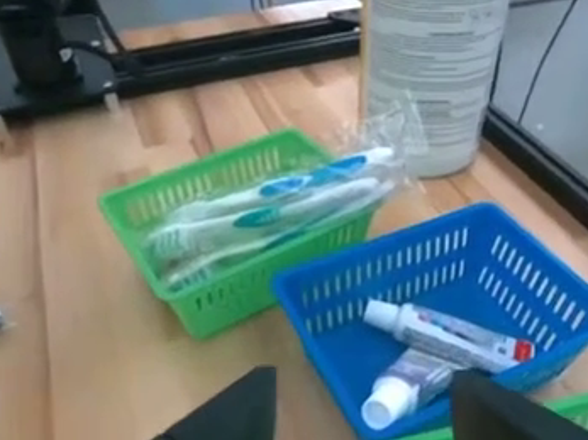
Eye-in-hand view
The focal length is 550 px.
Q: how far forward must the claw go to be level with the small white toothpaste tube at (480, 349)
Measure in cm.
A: 19.0 centimetres
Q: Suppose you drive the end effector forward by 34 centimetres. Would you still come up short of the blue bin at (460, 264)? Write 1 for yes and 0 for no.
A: 0
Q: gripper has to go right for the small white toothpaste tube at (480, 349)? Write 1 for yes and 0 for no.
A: 1
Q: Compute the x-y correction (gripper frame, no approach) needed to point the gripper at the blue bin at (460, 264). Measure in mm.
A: 79 millimetres to the right / 52 millimetres down
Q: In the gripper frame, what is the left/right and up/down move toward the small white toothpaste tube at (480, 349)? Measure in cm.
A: 8.0 centimetres to the right / 8.6 centimetres down
